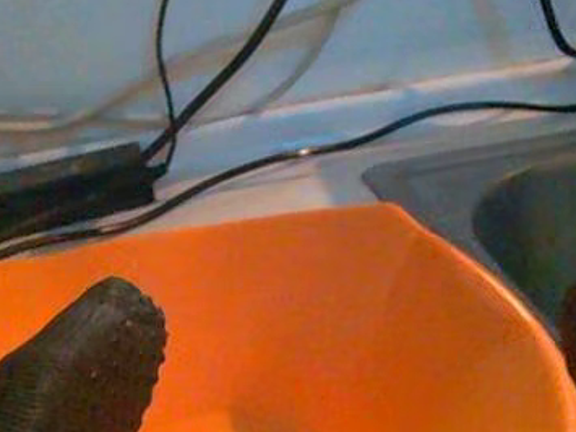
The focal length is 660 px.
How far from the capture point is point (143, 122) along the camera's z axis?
0.479 meters

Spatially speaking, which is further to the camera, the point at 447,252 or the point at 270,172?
the point at 270,172

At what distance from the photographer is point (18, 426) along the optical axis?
0.210 ft

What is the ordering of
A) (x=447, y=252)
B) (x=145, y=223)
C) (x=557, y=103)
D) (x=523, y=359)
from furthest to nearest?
(x=557, y=103) > (x=145, y=223) > (x=447, y=252) > (x=523, y=359)

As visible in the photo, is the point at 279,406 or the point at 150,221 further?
the point at 150,221

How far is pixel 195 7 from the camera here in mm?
453

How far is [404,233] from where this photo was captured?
0.218 meters

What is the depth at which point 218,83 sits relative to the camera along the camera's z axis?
0.425 meters

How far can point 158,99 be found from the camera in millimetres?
475

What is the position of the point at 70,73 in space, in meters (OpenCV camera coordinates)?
(-0.151, -0.097, 0.464)

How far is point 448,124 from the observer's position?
0.515m

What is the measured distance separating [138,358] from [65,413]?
2.4 cm

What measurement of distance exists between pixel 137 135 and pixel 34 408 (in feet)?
1.413

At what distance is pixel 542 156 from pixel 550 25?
86 millimetres

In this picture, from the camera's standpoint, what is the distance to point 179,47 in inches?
18.23

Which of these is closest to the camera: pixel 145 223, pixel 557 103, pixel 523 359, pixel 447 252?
pixel 523 359

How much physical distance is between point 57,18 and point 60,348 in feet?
1.377

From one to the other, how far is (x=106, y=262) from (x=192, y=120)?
25.8cm

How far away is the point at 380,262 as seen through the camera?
0.218 meters

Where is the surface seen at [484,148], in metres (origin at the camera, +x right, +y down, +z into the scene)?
(0.141, -0.048, 0.473)

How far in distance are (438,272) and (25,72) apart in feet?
1.197

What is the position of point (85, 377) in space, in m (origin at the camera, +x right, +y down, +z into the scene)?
(-0.024, 0.019, 0.075)

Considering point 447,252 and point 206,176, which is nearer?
point 447,252
